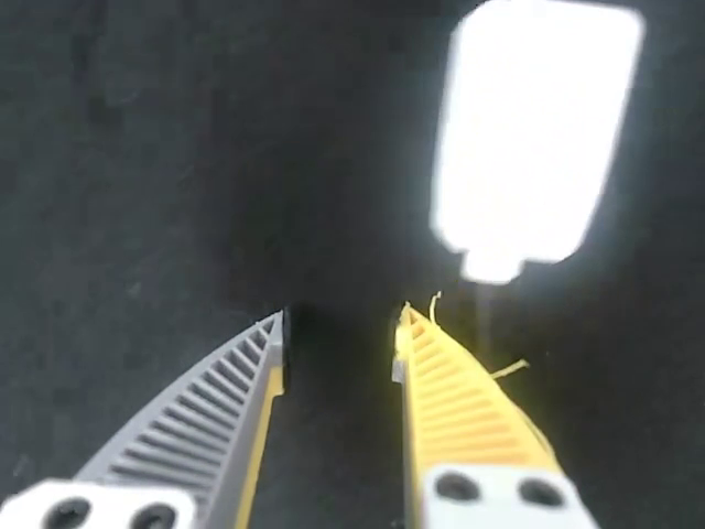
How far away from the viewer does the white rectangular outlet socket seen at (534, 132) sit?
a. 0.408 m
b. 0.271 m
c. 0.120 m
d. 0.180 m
c. 0.120 m

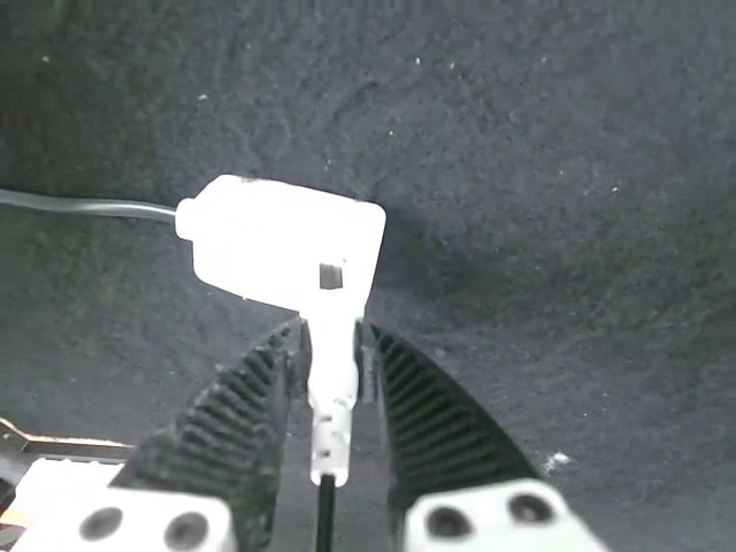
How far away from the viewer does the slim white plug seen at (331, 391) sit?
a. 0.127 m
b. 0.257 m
a. 0.127 m

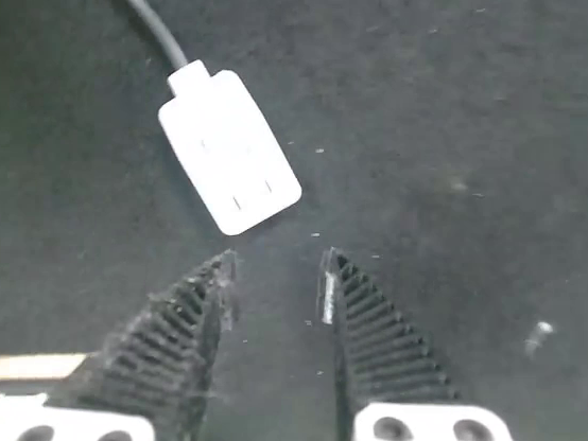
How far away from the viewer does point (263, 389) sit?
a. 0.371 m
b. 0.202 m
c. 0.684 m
b. 0.202 m

